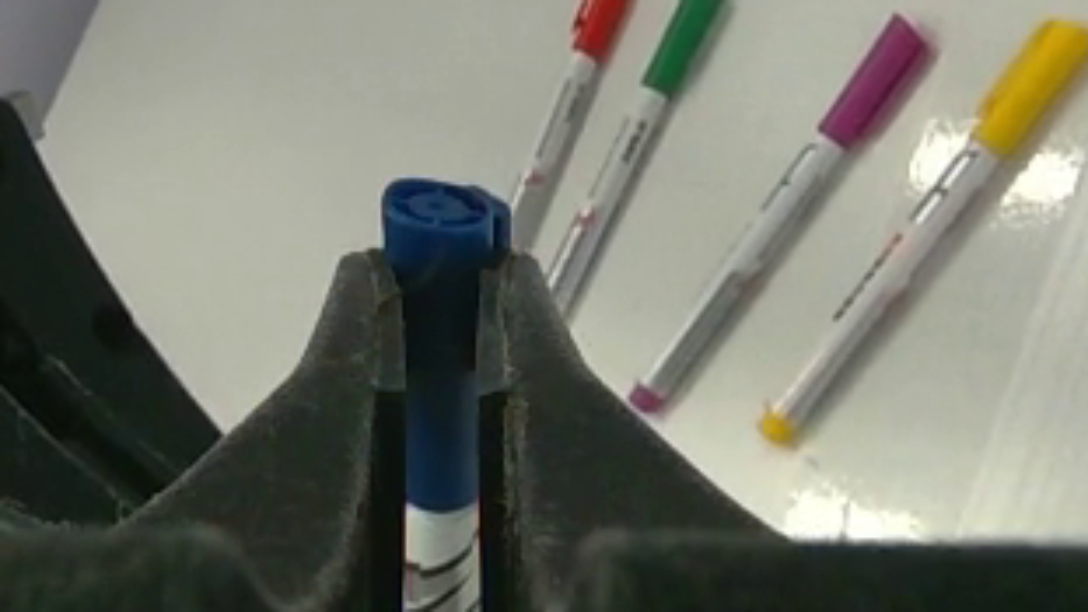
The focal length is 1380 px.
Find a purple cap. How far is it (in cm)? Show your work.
Position in the image: (897, 57)
Edge pixels: (837, 144), (915, 28)
Size in the image = √((915 - 837)² + (144 - 28)²) = 140 px
True size ≈ 4.0 cm
Distance = focal length × true size / size in the image = 1380 × 4.0 / 140 = 39.4 cm
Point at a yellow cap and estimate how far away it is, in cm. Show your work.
Position in the image: (1051, 57)
Edge pixels: (985, 142), (1079, 25)
Size in the image = √((1079 - 985)² + (142 - 25)²) = 150 px
True size ≈ 4.0 cm
Distance = focal length × true size / size in the image = 1380 × 4.0 / 150 = 36.8 cm
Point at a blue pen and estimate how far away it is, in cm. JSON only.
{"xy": [446, 232], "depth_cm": 13.8}
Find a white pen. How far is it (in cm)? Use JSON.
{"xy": [694, 15], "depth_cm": 46.0}
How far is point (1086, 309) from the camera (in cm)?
34.2
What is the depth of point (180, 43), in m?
0.71
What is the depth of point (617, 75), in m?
0.49
